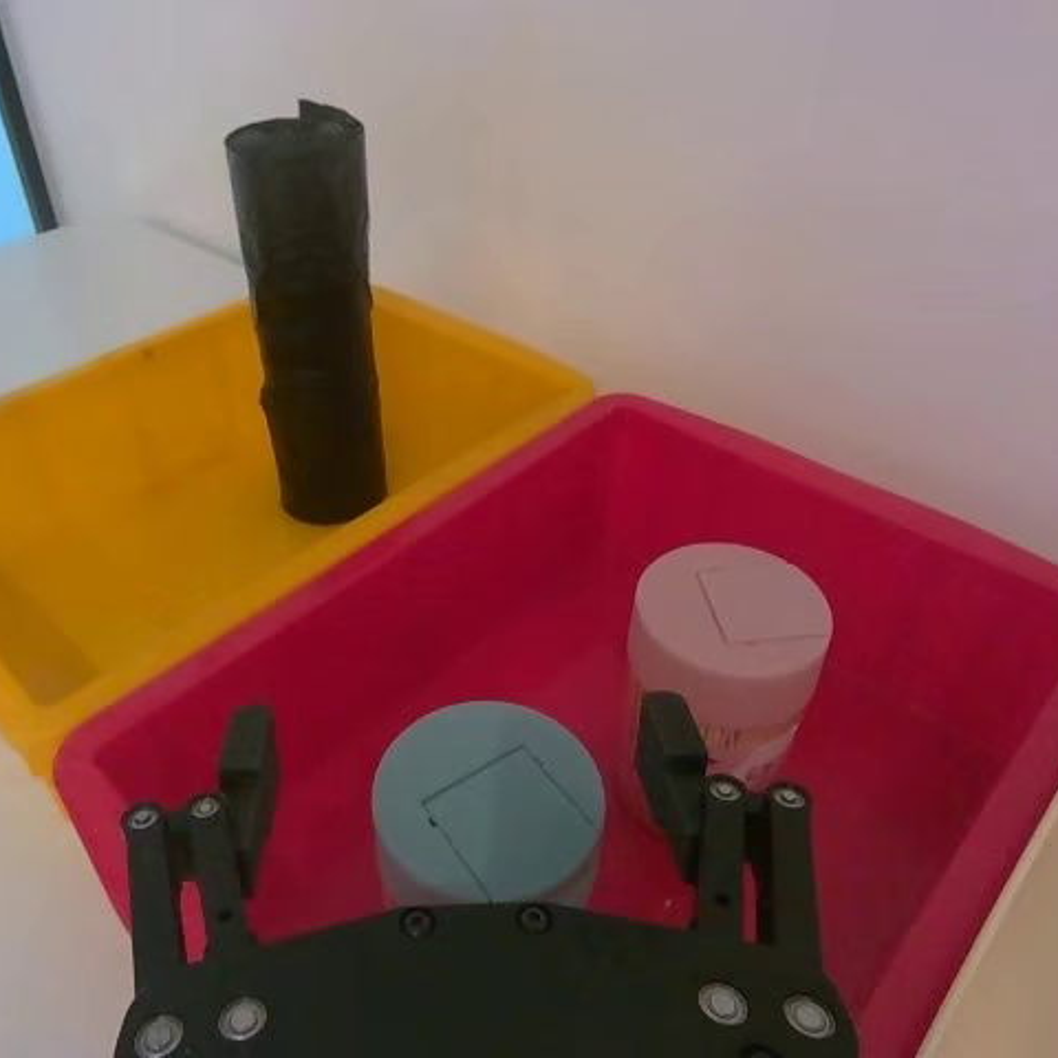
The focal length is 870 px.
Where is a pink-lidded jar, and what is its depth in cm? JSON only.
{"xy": [732, 622], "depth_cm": 22.2}
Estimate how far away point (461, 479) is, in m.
0.297
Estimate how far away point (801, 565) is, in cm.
29.9
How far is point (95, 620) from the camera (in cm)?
34.7
